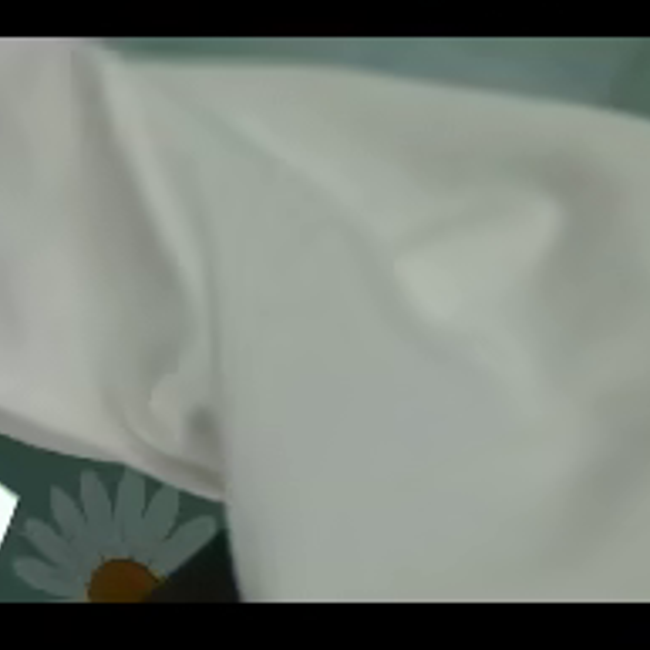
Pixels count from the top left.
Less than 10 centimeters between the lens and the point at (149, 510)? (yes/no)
no
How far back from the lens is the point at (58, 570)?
~34.9 centimeters
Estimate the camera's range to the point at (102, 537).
~34.3 centimeters
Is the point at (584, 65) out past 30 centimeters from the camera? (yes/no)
no
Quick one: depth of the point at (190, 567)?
~14.2 centimeters
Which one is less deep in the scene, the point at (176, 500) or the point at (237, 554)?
the point at (237, 554)
